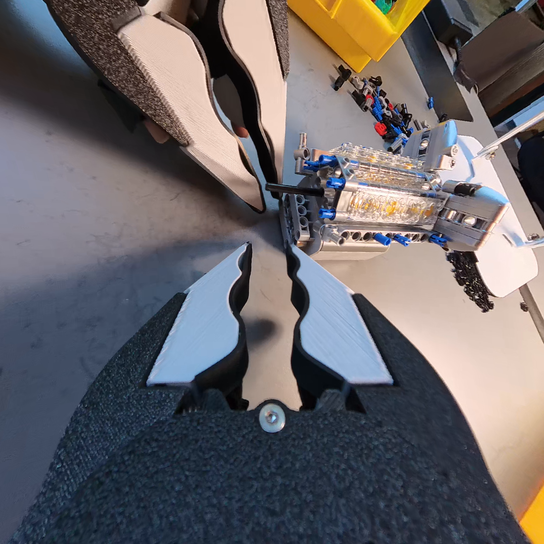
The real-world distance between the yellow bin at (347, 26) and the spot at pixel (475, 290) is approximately 12.1 inches.
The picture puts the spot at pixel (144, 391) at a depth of 2.4 inches.
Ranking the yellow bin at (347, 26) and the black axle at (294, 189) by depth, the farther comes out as the yellow bin.
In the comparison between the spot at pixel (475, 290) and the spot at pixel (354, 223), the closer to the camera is the spot at pixel (354, 223).
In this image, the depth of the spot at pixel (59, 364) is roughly 4.2 inches.
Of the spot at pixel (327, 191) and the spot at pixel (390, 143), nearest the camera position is the spot at pixel (327, 191).
